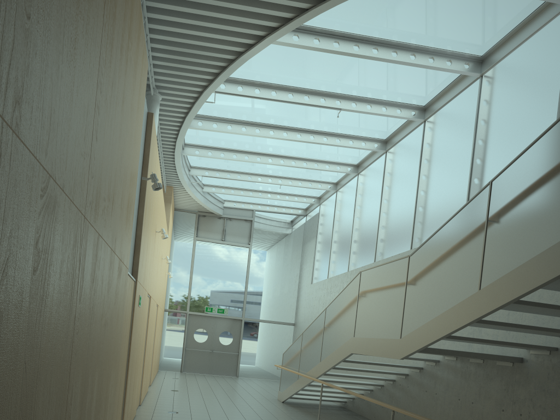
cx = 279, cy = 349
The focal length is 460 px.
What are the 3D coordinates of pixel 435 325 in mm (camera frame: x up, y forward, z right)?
(242, 4806, 1609)

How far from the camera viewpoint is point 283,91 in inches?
325

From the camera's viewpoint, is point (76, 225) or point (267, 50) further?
point (267, 50)

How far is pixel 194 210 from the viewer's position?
641 inches

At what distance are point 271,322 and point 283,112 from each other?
865cm

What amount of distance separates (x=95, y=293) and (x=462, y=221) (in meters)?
3.46

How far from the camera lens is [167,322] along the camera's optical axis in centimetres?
1627

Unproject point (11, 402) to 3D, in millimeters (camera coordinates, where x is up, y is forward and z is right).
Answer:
(-191, 1668, -965)

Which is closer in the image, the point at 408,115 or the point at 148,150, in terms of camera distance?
the point at 148,150

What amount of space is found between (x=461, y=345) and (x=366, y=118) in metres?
5.26

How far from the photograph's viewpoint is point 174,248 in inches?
639

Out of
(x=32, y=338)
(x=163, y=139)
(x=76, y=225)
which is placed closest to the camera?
(x=32, y=338)

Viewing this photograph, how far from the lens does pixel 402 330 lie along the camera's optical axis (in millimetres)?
5557

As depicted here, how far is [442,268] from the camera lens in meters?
4.82

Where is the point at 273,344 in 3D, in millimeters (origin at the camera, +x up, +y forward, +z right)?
(177, 17107, -232)

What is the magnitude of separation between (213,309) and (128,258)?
11943mm

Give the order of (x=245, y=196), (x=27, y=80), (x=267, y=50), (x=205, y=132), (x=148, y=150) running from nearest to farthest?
(x=27, y=80)
(x=148, y=150)
(x=267, y=50)
(x=205, y=132)
(x=245, y=196)

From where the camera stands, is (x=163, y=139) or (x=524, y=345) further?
(x=163, y=139)

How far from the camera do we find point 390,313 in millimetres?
5917

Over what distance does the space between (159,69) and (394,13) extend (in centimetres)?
337

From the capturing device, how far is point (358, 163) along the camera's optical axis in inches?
472

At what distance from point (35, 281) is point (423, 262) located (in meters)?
4.32

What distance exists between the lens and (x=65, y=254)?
221 centimetres
